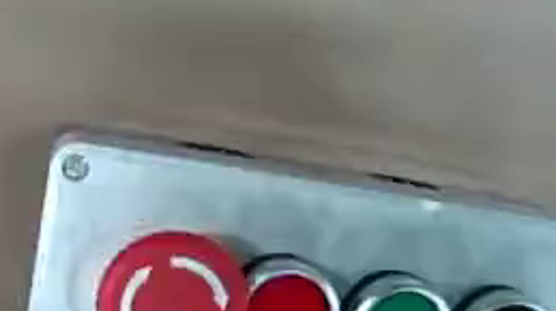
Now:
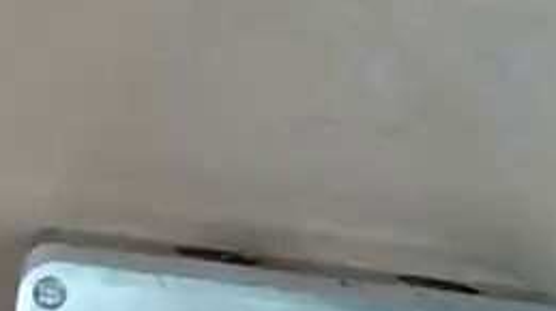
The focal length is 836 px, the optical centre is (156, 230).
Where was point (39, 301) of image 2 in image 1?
[66, 174]
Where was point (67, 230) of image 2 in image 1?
[90, 126]
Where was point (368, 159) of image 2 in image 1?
[352, 71]
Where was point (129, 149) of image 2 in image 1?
[145, 54]
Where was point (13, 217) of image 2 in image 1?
[44, 111]
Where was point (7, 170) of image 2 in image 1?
[39, 70]
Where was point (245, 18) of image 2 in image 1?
out of view
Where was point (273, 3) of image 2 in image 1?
out of view
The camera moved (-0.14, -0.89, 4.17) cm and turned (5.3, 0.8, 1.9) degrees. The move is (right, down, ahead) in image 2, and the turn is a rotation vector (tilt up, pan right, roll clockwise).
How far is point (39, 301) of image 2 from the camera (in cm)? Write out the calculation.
Match in image 1: (66, 174)
Lens distortion: small
Corrected for the turn = (66, 174) rotated by (-5.3, -0.8, -1.9) degrees = (54, 255)
Shift in y = 255 - 301 = -46 px
Pixels from centre = 255 - 230 = 25 px
Depth = (focal length * move down - pixels from centre * move ahead) / shift = (836 * (-0.89) - 25 * 4.17) / (-46) = (-744.04 - 104.25) / (-46) = -848.29 / (-46) = 18.4 cm
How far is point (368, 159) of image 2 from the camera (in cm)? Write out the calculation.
Match in image 1: (352, 71)
Lens distortion: small
Corrected for the turn = (352, 71) rotated by (-5.3, -0.8, -1.9) degrees = (333, 144)
Shift in x = 333 - 368 = -35 px
Pixels from centre = 333 - 156 = 177 px
Depth = (focal length * move right - pixels from centre * move ahead) / shift = (836 * (-0.14) - 177 * 4.17) / (-35) = (-117.04 - 738.09) / (-35) = -855.13 / (-35) = 24.4 cm
